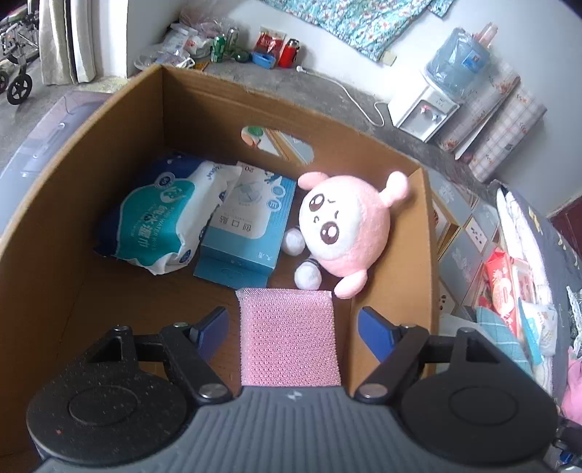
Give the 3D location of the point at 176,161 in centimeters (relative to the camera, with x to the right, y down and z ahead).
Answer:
(-10.8, -8.0, 22.5)

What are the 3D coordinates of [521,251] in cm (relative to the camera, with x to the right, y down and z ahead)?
(45.6, 0.7, 40.2)

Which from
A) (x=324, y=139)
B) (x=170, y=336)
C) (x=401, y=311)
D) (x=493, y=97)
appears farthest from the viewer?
(x=493, y=97)

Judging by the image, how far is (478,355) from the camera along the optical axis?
72mm

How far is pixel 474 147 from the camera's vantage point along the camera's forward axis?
1445mm

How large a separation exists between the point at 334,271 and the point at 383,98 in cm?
167.6

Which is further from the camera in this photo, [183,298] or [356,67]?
[356,67]

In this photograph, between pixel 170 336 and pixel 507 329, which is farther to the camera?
pixel 507 329

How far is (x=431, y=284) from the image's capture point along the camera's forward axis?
170mm

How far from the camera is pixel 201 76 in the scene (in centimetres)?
19.4

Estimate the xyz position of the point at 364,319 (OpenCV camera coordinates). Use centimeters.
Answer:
(3.4, 3.4, 12.5)

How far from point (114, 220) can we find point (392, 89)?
5.746 ft

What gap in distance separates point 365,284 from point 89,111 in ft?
1.628

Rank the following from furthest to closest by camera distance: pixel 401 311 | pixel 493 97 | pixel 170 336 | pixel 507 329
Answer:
pixel 493 97
pixel 507 329
pixel 401 311
pixel 170 336

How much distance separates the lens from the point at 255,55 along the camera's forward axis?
1.261 metres

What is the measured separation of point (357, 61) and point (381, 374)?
1.726 m

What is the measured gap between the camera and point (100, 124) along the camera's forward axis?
5.67 inches

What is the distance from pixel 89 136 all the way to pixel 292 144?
0.593 ft

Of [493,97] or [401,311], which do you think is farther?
[493,97]

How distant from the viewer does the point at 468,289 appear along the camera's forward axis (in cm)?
35.3

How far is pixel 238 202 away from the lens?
0.250m

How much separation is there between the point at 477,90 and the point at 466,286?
1492 millimetres

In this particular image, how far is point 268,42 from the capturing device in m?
1.252
